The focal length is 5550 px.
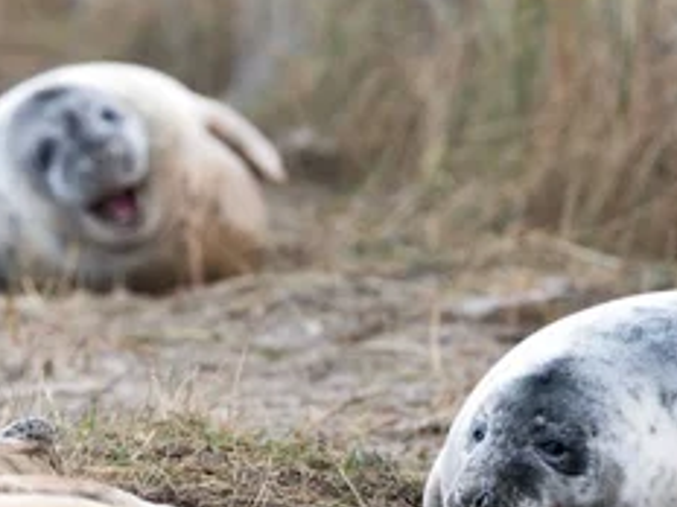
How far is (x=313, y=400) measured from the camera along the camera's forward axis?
41.1ft

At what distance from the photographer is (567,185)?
53.8 ft

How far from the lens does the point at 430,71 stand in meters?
18.0

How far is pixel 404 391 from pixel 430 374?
345 mm

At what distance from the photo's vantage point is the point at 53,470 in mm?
9772

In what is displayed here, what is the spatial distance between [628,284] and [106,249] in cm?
183

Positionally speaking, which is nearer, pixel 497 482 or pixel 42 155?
pixel 497 482

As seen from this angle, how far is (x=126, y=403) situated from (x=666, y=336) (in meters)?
2.21

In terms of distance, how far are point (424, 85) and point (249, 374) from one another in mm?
5034

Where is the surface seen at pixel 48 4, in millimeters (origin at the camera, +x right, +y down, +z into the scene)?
(-1264, -1086, 24178)

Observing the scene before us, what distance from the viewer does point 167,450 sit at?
1066 cm

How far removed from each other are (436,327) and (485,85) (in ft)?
11.8

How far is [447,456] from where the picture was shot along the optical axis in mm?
10038

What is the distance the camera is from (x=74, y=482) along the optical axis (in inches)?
332

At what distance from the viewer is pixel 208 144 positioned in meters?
16.2

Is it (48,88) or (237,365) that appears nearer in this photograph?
(237,365)

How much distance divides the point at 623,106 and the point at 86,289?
1.65 meters

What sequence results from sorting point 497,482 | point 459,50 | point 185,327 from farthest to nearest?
point 459,50 → point 185,327 → point 497,482

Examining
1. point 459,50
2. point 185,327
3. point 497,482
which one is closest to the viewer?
point 497,482

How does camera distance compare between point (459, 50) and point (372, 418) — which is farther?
point (459, 50)

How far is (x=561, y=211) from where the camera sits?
647 inches

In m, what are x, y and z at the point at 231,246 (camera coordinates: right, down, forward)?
(-0.31, -0.02, 16.00)

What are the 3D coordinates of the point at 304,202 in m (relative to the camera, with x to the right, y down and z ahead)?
(-0.11, -0.17, 18.41)
